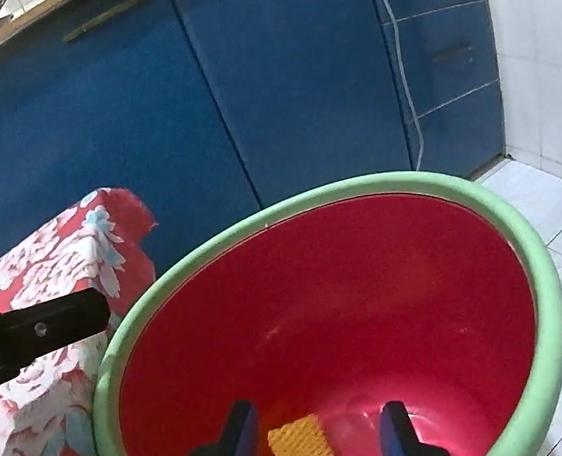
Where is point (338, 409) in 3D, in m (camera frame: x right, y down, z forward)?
(0.053, 0.169, 0.359)

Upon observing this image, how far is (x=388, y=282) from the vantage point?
0.301 meters

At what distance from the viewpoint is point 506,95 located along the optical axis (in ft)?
3.336

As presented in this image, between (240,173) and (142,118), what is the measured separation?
0.209m

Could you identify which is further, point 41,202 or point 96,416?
point 41,202

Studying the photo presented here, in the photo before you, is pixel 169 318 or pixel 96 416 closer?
pixel 96 416

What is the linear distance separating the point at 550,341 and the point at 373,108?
77.5 cm

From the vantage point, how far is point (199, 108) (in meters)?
0.673

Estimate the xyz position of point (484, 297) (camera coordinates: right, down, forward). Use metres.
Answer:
(0.123, 0.039, 0.229)

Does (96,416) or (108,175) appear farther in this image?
(108,175)

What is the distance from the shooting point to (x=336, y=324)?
332mm

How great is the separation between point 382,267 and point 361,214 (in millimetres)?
45

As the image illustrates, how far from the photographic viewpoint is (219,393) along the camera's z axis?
0.297 m

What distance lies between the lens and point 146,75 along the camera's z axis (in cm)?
60.9

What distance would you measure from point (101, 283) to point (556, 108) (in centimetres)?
110.8

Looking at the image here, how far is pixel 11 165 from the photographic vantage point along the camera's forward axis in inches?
21.49

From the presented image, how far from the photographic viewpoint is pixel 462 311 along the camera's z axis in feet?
0.853

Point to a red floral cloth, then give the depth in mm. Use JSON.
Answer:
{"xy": [55, 278], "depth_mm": 312}
